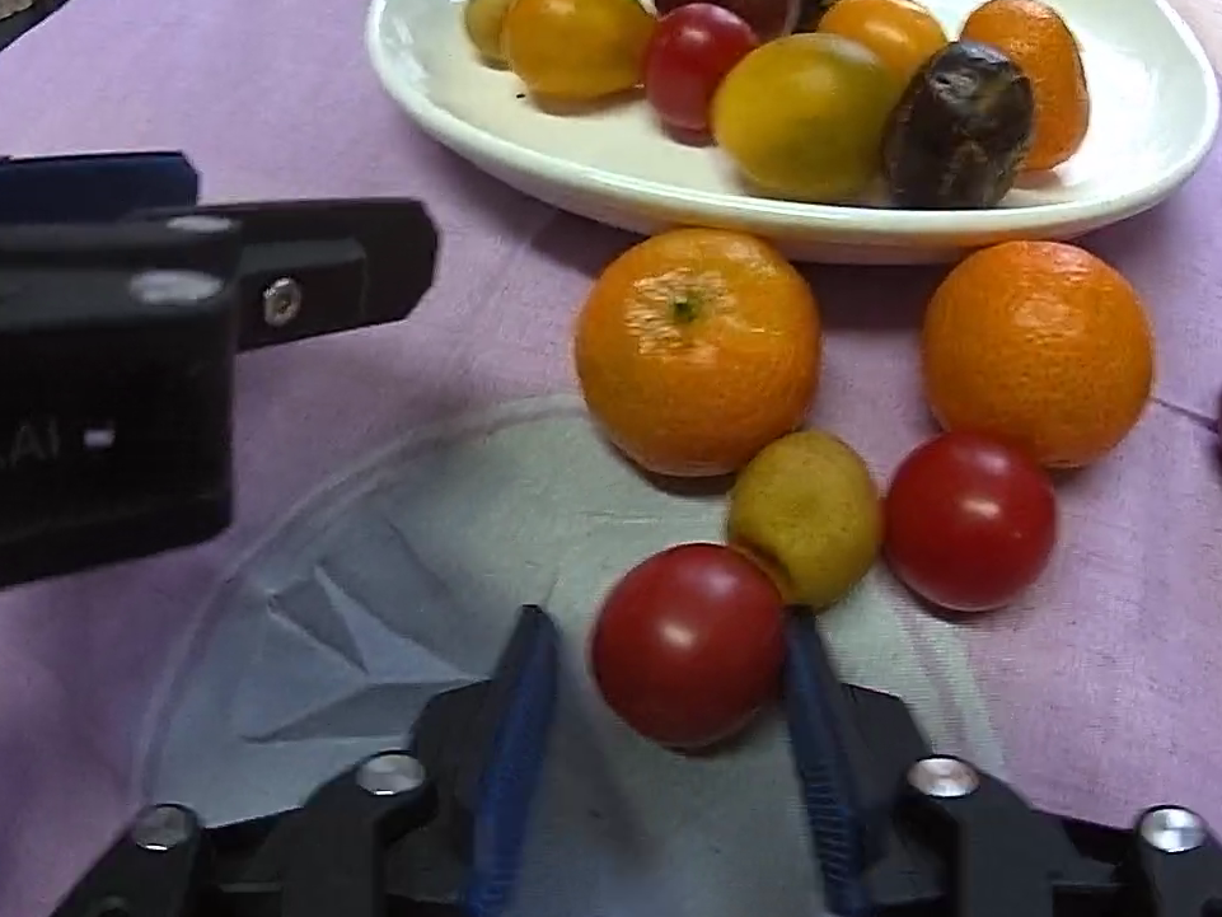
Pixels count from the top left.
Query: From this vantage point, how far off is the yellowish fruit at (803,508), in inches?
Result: 4.6 inches
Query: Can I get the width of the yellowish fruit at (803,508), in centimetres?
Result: 2.5 centimetres
